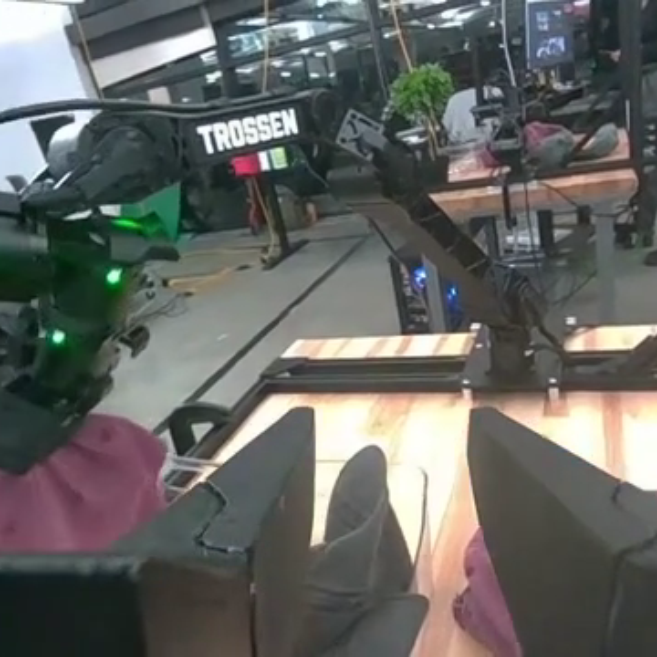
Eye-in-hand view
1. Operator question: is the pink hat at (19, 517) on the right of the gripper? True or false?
false
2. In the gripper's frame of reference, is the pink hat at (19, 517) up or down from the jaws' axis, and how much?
down: 0.186 m
